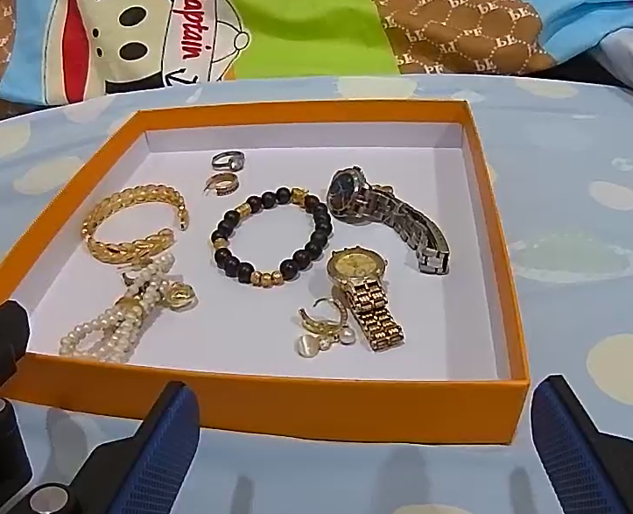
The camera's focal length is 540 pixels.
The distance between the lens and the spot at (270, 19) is 48.4 centimetres.
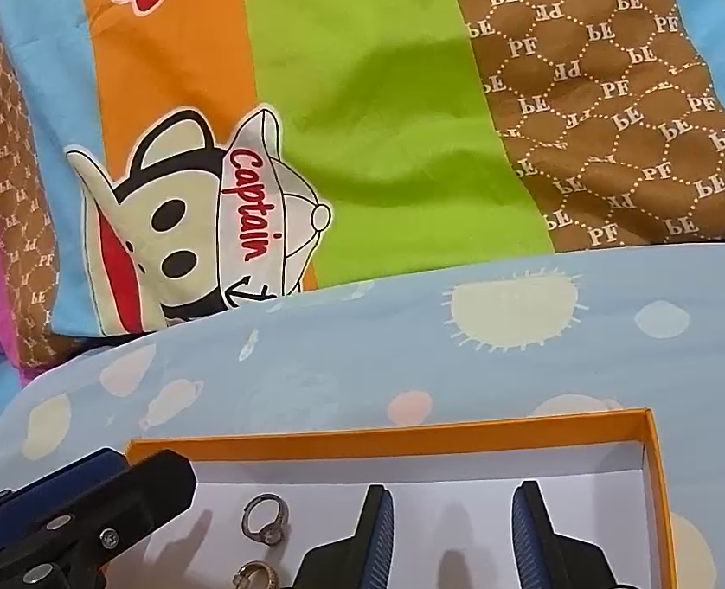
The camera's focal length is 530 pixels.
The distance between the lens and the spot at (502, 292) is 25.8 centimetres.
